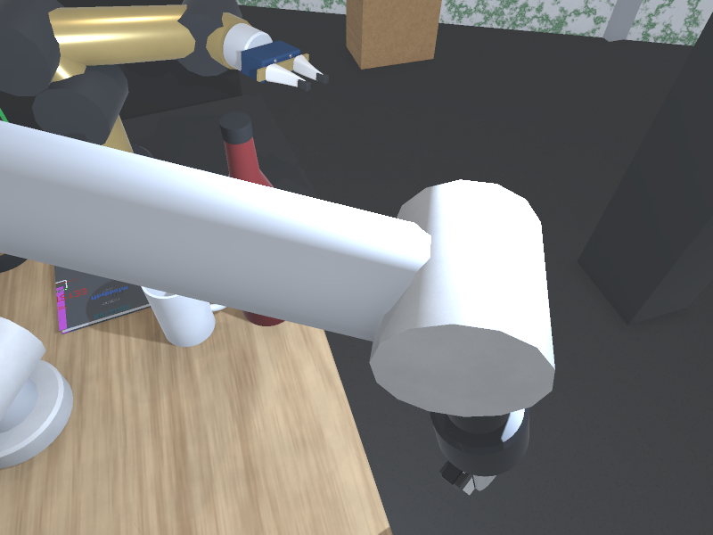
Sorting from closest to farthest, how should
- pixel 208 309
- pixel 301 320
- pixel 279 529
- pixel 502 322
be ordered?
pixel 502 322, pixel 301 320, pixel 279 529, pixel 208 309

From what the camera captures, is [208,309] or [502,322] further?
[208,309]

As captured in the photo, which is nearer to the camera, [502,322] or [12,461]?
[502,322]

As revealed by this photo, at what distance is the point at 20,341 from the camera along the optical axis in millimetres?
532

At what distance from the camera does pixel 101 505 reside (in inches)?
21.47

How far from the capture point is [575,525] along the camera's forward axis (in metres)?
1.33

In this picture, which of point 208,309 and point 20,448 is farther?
point 208,309

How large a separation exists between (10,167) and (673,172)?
159.4 centimetres

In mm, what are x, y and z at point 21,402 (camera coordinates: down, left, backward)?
(148, 367, -557)

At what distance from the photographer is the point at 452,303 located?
0.24 m

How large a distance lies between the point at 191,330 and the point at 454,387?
0.46 metres

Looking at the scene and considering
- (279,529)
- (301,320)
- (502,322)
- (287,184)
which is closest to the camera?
(502,322)

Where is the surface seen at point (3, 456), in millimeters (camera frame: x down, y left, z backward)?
(204, 380, -546)

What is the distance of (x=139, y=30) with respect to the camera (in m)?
0.74

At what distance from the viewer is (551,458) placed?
4.730 feet

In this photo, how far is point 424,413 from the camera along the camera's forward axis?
152.1 centimetres

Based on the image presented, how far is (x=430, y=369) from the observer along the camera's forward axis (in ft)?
0.87

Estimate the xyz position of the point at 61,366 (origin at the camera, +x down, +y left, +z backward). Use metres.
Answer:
(0.127, 0.377, -0.650)

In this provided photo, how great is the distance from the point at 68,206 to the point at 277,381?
42.8 centimetres

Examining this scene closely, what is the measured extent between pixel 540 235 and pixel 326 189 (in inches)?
74.68

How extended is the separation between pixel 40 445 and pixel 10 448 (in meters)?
0.03

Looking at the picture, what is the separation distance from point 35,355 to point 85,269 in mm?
352

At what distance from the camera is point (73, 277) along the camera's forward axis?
0.73 m
